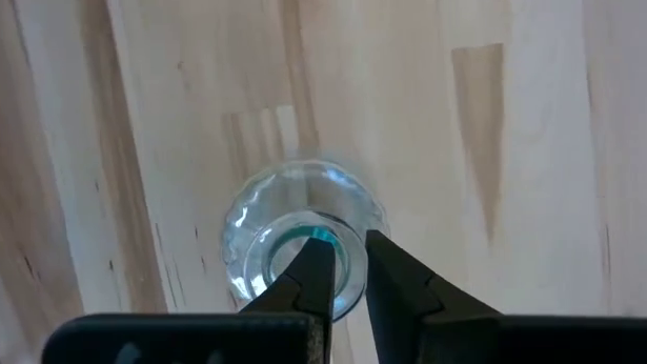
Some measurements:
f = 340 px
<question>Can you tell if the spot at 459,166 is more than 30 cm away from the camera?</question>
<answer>Nope.</answer>
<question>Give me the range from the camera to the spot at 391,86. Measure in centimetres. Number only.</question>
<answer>19.2</answer>
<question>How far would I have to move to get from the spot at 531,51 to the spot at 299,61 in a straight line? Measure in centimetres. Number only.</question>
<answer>13.6</answer>
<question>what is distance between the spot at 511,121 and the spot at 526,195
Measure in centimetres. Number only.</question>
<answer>4.5</answer>
